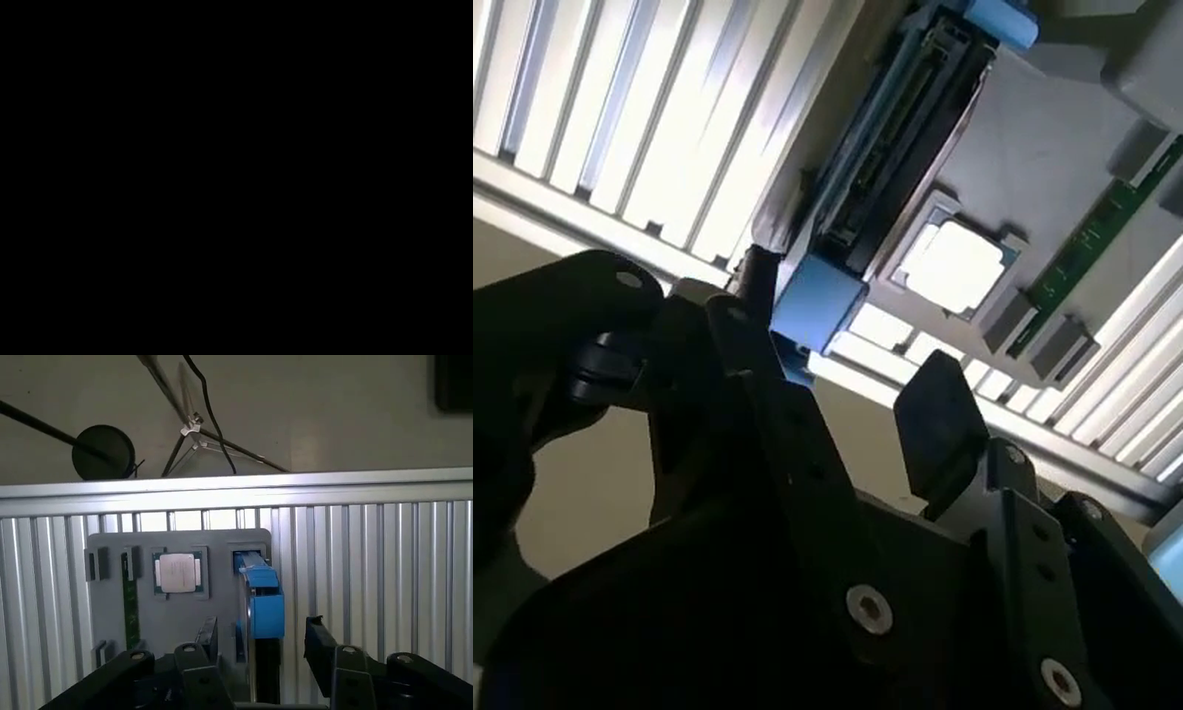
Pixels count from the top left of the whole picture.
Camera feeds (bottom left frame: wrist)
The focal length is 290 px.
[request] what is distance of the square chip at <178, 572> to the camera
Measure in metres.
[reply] about 0.313 m
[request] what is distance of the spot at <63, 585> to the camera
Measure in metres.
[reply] about 0.334 m
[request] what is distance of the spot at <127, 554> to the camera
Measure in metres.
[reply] about 0.307 m
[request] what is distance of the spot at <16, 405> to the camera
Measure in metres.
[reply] about 1.121 m
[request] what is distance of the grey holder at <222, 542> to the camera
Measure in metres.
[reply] about 0.325 m
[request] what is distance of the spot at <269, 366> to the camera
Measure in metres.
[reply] about 1.108 m
